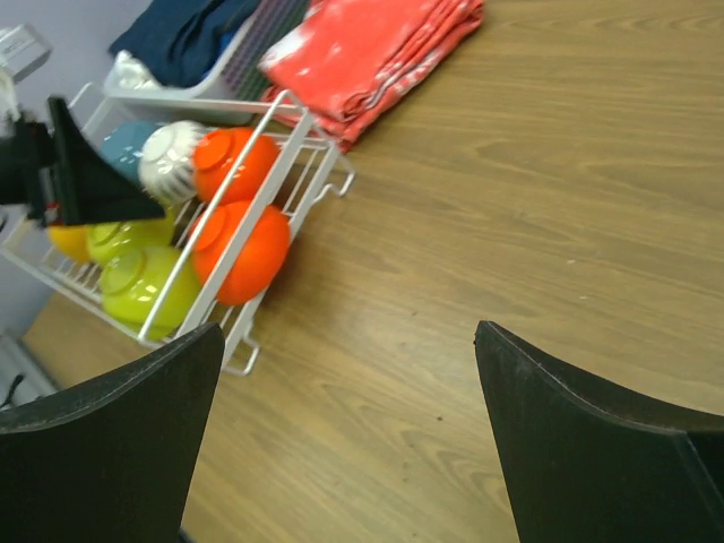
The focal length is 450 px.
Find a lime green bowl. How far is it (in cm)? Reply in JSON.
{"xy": [109, 238], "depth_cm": 50.7}
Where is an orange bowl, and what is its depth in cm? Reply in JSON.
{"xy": [263, 255], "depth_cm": 40.6}
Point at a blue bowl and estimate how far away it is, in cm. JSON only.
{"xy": [121, 146], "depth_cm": 59.6}
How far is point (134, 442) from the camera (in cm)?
9.3
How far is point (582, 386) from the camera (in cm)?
8.8
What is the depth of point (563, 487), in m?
0.083
